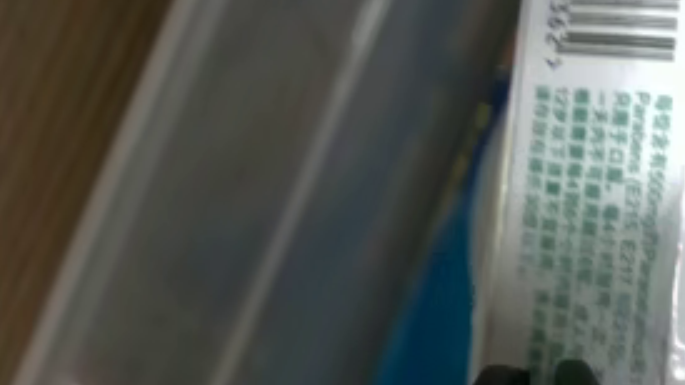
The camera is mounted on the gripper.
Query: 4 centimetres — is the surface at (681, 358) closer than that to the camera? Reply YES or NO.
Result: NO
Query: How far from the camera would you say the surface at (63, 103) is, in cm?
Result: 23 centimetres
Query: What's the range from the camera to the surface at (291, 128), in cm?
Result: 20 centimetres
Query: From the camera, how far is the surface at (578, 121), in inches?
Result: 3 inches
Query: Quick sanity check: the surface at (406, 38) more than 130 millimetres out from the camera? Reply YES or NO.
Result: YES
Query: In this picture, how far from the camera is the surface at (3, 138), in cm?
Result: 23 centimetres
